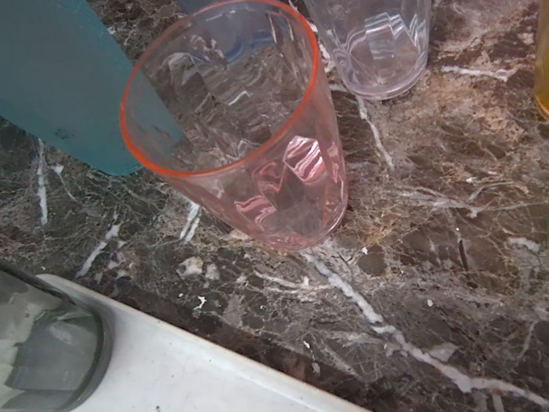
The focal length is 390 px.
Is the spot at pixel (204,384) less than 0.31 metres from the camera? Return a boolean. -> true
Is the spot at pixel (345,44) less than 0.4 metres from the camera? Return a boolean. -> true
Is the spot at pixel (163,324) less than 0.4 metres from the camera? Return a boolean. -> true
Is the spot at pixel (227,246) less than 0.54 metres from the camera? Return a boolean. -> true
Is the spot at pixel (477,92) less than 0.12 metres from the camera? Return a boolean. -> false
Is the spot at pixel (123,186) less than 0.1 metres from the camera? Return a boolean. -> false
